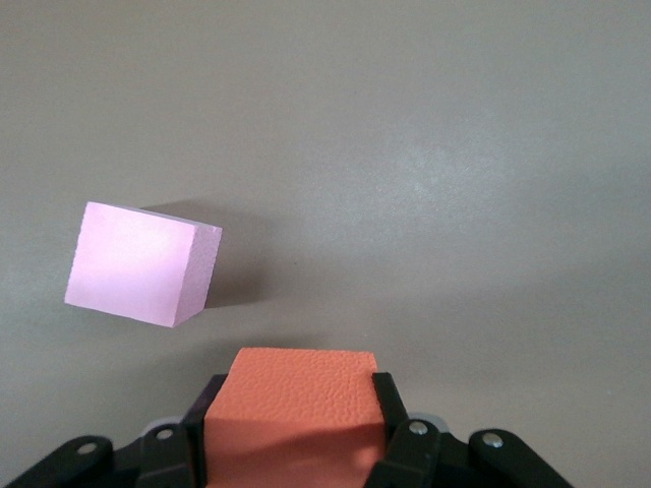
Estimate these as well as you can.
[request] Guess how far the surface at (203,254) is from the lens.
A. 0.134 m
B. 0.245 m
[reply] B. 0.245 m
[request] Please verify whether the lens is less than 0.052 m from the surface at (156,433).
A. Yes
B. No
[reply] B. No
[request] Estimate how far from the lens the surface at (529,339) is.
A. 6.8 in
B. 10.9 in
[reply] B. 10.9 in
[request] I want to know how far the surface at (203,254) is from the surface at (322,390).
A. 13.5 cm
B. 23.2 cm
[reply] A. 13.5 cm
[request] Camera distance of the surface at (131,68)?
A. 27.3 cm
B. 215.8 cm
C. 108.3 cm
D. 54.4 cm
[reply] A. 27.3 cm
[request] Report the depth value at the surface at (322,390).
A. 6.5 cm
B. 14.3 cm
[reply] B. 14.3 cm
